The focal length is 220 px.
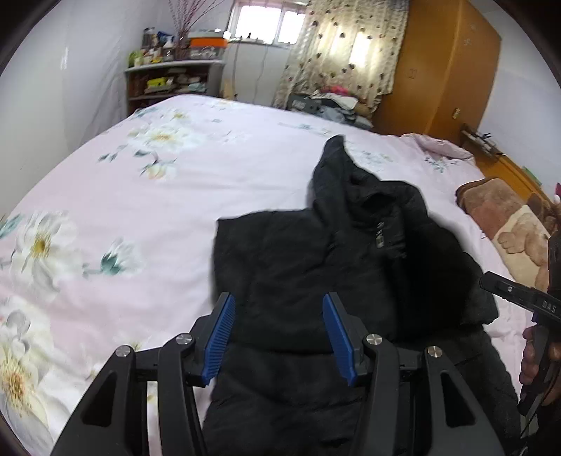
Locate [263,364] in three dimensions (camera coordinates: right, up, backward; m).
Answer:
(-0.011, -0.107, -0.166)

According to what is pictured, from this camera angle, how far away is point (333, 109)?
54.08 inches

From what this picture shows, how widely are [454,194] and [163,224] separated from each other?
1127mm

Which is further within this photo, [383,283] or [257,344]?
[383,283]

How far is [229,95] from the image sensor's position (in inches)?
57.88

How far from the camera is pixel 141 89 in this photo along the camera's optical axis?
108.9 cm

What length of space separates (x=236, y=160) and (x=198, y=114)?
1.262 feet

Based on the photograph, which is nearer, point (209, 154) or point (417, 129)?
point (209, 154)

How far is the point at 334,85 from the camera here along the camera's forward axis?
145.4 centimetres

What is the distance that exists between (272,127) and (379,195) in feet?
1.62

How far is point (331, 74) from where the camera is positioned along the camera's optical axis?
4.616 ft

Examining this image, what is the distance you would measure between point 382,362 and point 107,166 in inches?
18.68

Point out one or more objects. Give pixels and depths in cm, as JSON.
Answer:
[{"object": "bed", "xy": [140, 196], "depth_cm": 29.1}]

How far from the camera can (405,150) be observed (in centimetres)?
97.7

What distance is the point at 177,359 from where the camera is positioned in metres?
0.06

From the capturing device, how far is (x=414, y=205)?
1.235ft

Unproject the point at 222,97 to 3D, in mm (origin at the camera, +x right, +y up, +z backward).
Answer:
(-437, 1149, -1414)

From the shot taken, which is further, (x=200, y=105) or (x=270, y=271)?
(x=200, y=105)
